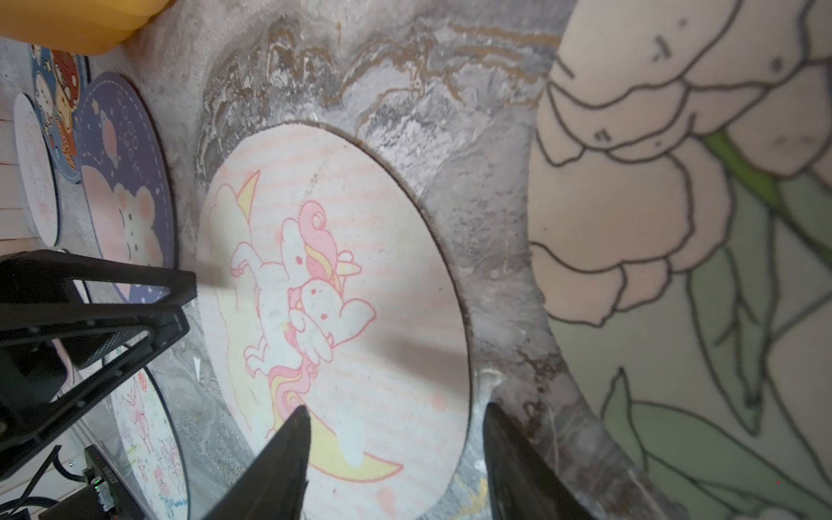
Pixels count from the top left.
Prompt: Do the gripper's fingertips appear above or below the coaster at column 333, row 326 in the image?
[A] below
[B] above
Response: [A]

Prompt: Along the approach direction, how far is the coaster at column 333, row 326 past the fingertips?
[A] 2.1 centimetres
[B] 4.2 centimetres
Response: [B]

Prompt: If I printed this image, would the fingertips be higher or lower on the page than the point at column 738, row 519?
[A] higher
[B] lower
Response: [A]

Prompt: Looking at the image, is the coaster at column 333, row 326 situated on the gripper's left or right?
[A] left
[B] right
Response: [A]

